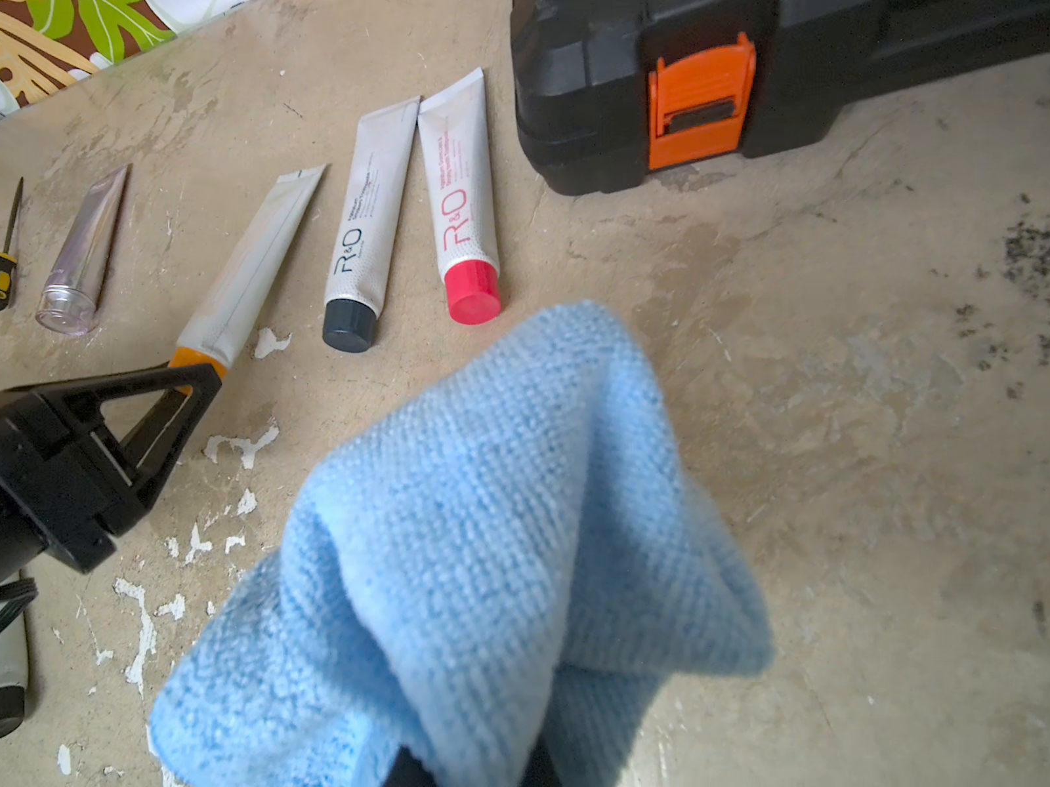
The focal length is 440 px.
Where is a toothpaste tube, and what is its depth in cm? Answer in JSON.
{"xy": [222, 323], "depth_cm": 26.1}
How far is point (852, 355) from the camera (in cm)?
17.9
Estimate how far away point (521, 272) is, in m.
0.24
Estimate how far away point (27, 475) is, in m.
0.17
